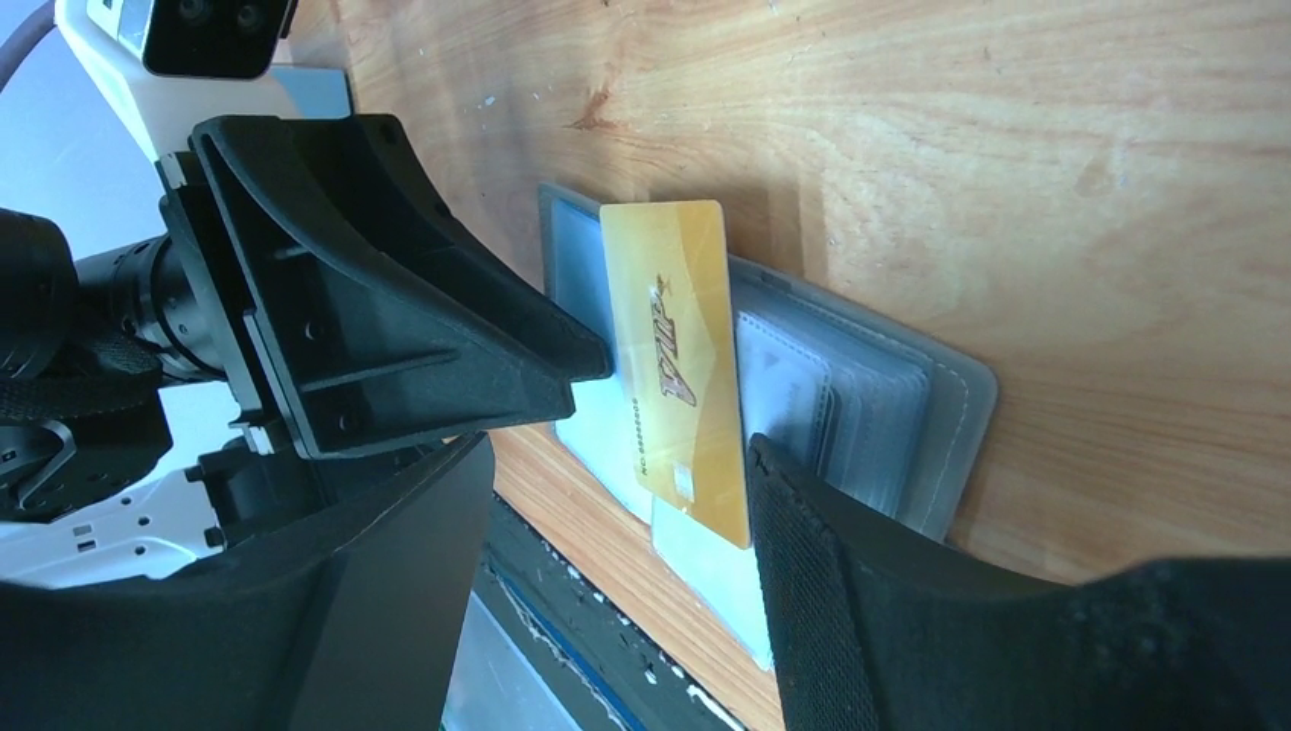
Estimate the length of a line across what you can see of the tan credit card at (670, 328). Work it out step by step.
Physical size ≈ 8.3 cm
Opposite edges: (660, 203), (687, 513)
Apparent size = sqrt((687 - 660)^2 + (513 - 203)^2) = 311 px
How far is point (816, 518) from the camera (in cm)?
9.3
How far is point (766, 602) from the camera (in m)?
0.120
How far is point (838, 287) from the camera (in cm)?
14.0
